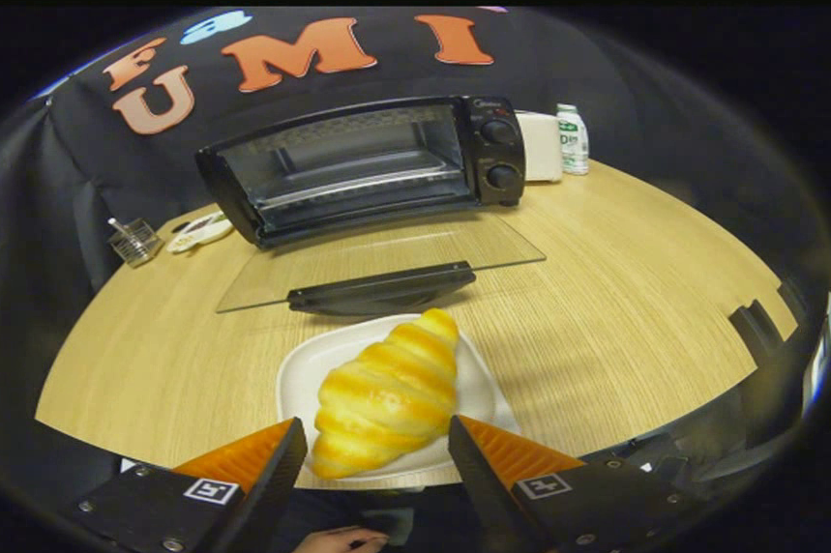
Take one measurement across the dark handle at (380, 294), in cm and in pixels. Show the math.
Physical span ≈ 14.8 cm
Edge pixels: (291, 310), (475, 277)
Span in the image = √((475 − 291)² + (310 − 277)²) = 187 px
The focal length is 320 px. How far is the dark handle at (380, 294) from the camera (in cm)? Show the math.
Distance from the camera = focal length × physical span / span in the image = 320 × 14.8 / 187 = 25.3 cm
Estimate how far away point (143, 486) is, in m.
0.063
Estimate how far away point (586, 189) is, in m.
0.379
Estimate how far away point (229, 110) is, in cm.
63.2
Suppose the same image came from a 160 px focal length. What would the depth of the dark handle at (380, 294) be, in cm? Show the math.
Distance from the camera = focal length × physical span / span in the image = 160 × 14.8 / 187 = 12.7 cm
